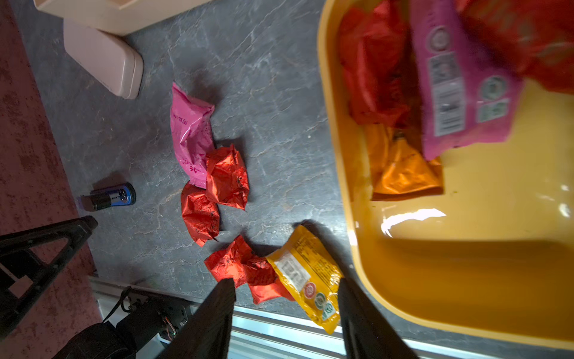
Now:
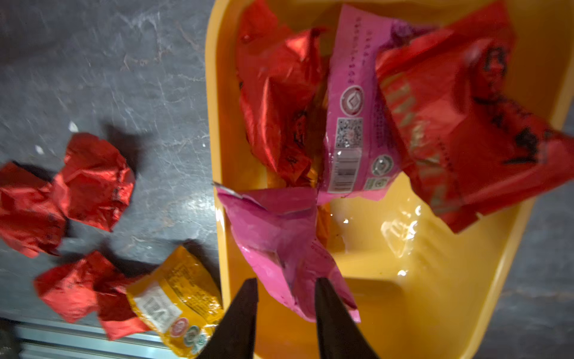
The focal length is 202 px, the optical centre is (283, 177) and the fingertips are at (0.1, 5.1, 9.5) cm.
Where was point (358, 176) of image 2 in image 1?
[466, 107]
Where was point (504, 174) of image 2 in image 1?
out of view
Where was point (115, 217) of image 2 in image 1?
[244, 199]
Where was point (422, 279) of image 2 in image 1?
out of view
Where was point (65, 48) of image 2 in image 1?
[217, 98]
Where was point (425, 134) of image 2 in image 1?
[538, 24]
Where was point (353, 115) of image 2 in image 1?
[444, 51]
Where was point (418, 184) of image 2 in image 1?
[550, 75]
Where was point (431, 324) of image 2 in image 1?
out of view
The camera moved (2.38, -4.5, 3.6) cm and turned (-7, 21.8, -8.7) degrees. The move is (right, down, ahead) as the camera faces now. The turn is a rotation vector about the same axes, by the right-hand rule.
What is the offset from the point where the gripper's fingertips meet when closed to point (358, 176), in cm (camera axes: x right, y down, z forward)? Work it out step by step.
Same point in image 1: (466, 107)
Lens distortion: small, but non-square pixels can throw off triangulation
Estimated depth ≈ 13.1 cm
Right of the camera = (x - centre x) × depth / focal length = (358 - 283) × 13.1 / 202 = 4.9 cm
Down from the camera = (y - centre y) × depth / focal length = (176 - 177) × 13.1 / 202 = -0.1 cm
From the fingertips = (right, down, depth) - fingertips = (4.9, -0.1, 13.1) - (0.1, 5.1, 9.5) = (4.8, -5.2, 3.6) cm
Between the fingers? no
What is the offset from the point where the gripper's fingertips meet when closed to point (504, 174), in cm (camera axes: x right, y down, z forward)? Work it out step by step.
Same point in image 1: out of view, so can't triangulate
Estimated depth ≈ 8.6 cm
Right of the camera = (x - centre x) × depth / focal length = (504 - 283) × 8.6 / 202 = 9.4 cm
Down from the camera = (y - centre y) × depth / focal length = (174 - 177) × 8.6 / 202 = -0.1 cm
From the fingertips = (right, down, depth) - fingertips = (9.4, -0.1, 8.6) - (0.1, 5.1, 9.5) = (9.3, -5.2, -0.9) cm
Between the fingers? no
